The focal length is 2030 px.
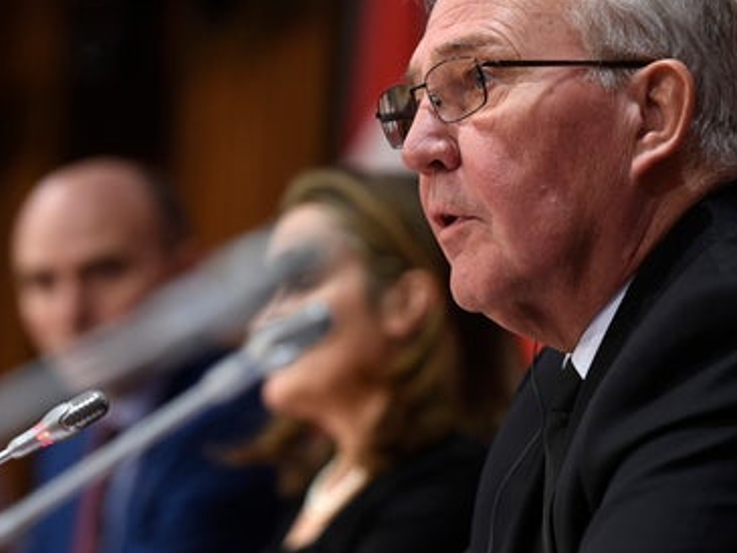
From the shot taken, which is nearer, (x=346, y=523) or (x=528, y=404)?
(x=528, y=404)

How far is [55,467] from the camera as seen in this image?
3.96 metres

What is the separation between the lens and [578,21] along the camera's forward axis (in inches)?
70.8

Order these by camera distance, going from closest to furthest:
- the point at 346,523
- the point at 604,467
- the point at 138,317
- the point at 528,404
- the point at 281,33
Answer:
the point at 604,467 → the point at 528,404 → the point at 346,523 → the point at 138,317 → the point at 281,33

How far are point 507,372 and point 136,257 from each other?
1260 mm

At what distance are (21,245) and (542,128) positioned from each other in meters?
2.45

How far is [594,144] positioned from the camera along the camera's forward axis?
1808mm

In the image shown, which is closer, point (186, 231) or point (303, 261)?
point (303, 261)

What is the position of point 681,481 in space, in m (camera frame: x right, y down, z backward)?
(0.24, 0.15, -1.52)

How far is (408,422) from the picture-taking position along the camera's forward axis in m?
2.82

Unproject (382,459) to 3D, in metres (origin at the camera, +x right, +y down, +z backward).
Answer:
(0.02, 0.25, -2.81)

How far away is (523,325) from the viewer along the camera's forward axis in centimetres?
189

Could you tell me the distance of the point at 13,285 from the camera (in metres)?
8.04

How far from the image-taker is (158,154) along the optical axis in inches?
306

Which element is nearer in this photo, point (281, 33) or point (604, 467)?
point (604, 467)

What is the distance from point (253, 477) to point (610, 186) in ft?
5.42

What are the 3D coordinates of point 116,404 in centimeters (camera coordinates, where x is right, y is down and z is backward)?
(-47, 24, -378)

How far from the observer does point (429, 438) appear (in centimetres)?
281

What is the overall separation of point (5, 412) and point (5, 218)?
5.33 meters

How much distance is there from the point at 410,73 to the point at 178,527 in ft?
4.93

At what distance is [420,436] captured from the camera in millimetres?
2808

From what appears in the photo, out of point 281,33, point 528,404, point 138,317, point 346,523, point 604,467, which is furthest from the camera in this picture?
point 281,33

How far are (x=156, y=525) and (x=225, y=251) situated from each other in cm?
189
